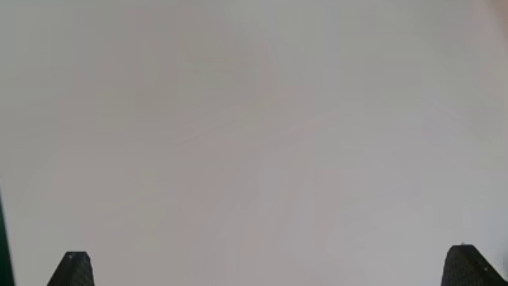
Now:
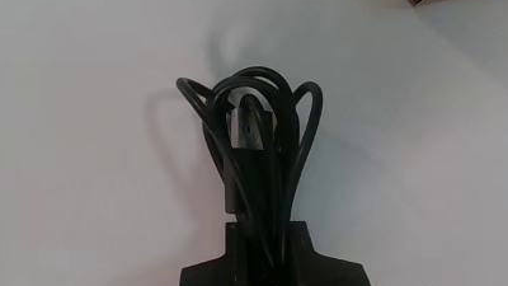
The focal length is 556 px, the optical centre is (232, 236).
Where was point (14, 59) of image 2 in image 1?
[433, 269]
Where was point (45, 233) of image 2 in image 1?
out of view
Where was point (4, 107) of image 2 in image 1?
out of view
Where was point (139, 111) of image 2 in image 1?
out of view
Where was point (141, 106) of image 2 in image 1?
out of view
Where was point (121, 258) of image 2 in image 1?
out of view
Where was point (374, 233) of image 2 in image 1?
out of view
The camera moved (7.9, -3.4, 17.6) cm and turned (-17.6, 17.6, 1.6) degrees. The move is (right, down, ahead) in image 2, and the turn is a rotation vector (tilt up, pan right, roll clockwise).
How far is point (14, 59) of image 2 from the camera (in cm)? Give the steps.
Match in image 1: (433, 269)
Lens distortion: small
Corrected for the turn = (433, 269) rotated by (17.6, -17.6, -1.6) degrees = (254, 94)
Parallax in x = 254 - 14 = 240 px
Pixels from centre = 254 - 232 = 22 px
Depth = (focal length × move right - pixels from centre × move ahead) / parallax = (556 × 7.9 - 22 × 17.6) / 240 = (4392.4 - 387.2) / 240 = 4005.2 / 240 = 16.7 cm
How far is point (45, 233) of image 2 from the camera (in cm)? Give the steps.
Match in image 1: out of view, so can't triangulate
Estimated depth ≈ 16.7 cm
